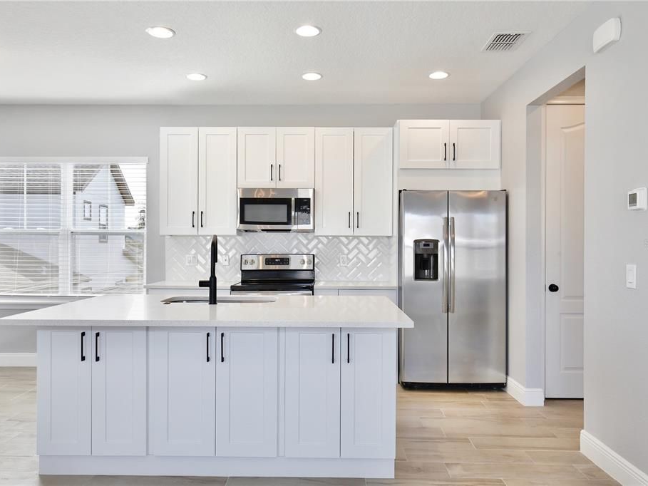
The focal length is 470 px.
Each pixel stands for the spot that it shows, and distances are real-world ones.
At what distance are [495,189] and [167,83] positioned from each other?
314 cm

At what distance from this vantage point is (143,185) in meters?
5.00

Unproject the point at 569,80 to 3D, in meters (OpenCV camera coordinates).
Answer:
(1.63, -1.08, 3.16)

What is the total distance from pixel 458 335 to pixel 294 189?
203 centimetres

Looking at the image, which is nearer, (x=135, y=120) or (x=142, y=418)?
(x=142, y=418)

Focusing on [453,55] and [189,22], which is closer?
[189,22]

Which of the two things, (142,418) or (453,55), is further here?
(453,55)

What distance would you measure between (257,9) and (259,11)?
19 mm

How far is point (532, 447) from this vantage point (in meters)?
2.99

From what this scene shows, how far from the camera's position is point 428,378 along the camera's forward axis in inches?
165

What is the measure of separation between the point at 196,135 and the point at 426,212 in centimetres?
234

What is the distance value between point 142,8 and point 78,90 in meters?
2.00

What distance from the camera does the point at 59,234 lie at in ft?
16.4

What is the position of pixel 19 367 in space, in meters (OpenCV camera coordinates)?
(-3.15, 1.29, 4.88)

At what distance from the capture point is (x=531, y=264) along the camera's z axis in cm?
380

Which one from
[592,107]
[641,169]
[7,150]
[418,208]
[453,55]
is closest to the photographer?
[641,169]

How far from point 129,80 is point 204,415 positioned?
311 centimetres

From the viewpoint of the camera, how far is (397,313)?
2535mm

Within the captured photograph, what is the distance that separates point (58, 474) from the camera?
254 centimetres

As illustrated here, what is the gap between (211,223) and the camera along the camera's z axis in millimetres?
4667

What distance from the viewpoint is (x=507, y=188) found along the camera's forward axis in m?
4.22

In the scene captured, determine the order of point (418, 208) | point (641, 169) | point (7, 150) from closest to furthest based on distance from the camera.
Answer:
point (641, 169) → point (418, 208) → point (7, 150)

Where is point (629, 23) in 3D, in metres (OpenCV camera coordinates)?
(1.56, -1.12, 2.43)
